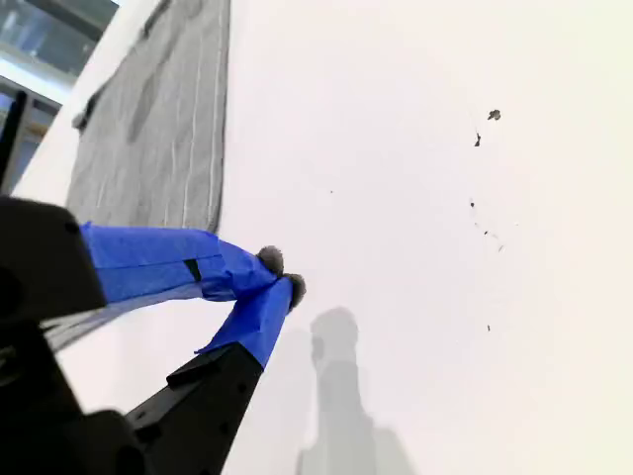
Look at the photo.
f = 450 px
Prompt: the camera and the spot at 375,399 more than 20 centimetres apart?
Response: no

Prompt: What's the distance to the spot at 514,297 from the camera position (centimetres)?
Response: 10.4 centimetres

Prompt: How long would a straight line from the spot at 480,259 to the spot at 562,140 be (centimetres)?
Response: 3.4 centimetres

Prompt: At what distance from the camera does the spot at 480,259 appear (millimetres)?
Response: 113 millimetres

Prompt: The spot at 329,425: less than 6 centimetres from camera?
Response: no

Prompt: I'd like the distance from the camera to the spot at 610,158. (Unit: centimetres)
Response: 9.7 centimetres

